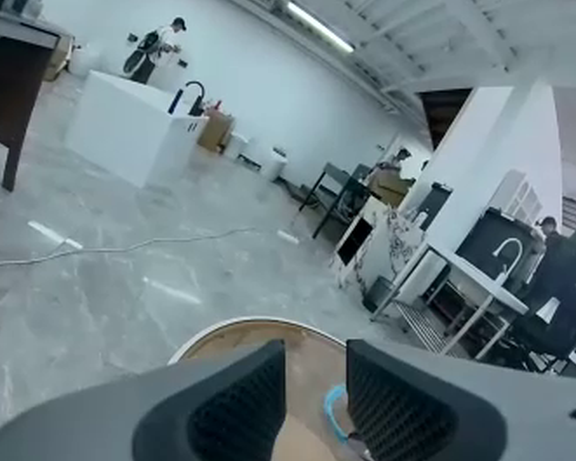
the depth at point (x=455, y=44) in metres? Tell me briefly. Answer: About 2.25 meters from the camera.
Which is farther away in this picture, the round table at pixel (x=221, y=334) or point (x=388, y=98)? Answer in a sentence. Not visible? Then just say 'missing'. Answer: Point (x=388, y=98) lies farther out.
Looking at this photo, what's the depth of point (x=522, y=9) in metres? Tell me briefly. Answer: Estimated at 1.21 meters.
